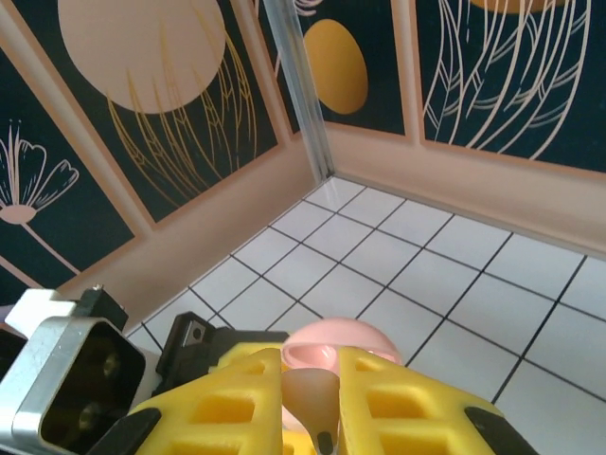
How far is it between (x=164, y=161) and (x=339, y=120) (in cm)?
36.6

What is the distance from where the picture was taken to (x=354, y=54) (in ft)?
2.166

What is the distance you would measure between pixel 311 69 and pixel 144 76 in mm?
328

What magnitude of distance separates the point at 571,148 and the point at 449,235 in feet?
0.685

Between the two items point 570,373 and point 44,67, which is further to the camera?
point 44,67

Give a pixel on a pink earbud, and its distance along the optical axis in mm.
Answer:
(312, 403), 91 mm

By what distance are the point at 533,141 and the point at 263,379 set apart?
0.576 metres

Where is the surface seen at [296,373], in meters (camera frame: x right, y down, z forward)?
(-0.001, 0.036, 0.095)

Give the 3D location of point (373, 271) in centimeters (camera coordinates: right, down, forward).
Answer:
(11.5, 6.5, 60.7)

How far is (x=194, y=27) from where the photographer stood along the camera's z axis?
0.626 metres

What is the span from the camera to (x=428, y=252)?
0.605 meters

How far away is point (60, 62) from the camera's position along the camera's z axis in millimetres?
521

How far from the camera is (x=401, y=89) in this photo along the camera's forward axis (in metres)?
0.631

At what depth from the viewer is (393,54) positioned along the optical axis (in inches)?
23.71

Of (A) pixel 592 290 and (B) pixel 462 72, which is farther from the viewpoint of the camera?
(B) pixel 462 72

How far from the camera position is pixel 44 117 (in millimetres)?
530

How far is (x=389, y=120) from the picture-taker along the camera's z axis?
69.2 centimetres

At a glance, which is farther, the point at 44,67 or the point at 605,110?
the point at 44,67
